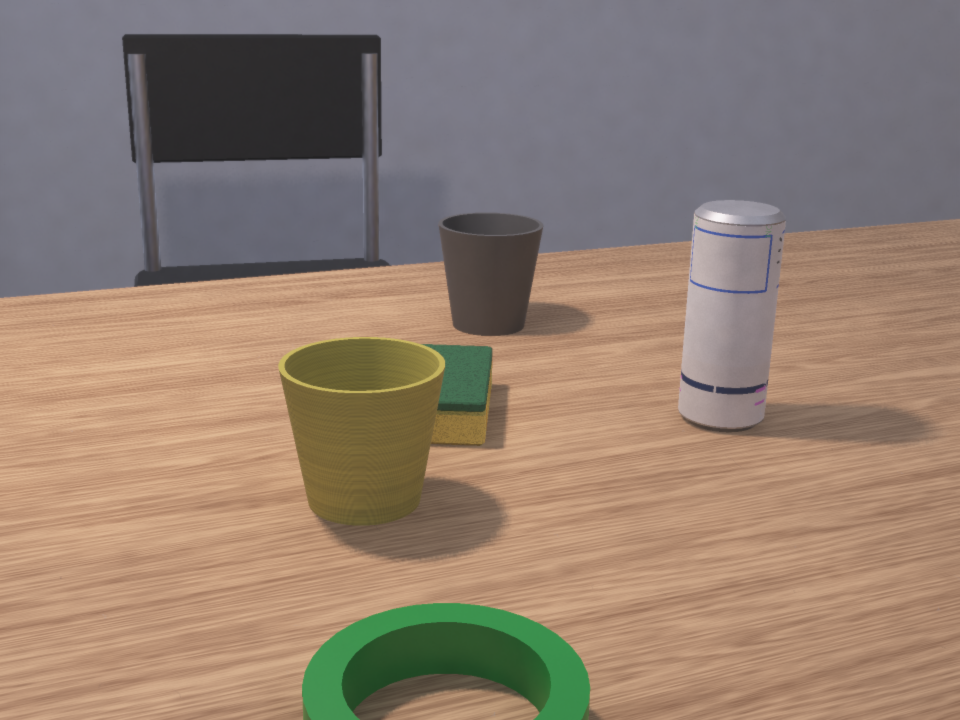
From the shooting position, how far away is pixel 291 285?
3.244 feet

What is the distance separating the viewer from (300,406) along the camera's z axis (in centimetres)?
55.9

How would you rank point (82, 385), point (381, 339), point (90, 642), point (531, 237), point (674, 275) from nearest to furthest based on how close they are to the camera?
point (90, 642) < point (381, 339) < point (82, 385) < point (531, 237) < point (674, 275)

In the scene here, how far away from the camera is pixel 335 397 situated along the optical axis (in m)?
0.545

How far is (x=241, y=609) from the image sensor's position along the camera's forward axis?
0.505m

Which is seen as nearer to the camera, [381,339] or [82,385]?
[381,339]

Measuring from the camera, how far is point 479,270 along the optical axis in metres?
0.845

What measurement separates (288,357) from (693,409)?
0.847 feet

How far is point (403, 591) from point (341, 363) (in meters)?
0.146

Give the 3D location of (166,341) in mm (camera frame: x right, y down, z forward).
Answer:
(-229, -14, 843)

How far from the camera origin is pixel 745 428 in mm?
701

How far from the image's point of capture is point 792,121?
3.221 m

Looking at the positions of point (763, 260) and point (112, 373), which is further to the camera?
point (112, 373)

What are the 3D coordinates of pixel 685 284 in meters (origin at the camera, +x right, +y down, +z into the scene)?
(0.181, -0.067, 1.017)

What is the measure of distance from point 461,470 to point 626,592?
149 mm

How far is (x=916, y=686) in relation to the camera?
46.1 centimetres

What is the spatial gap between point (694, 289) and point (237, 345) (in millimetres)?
341
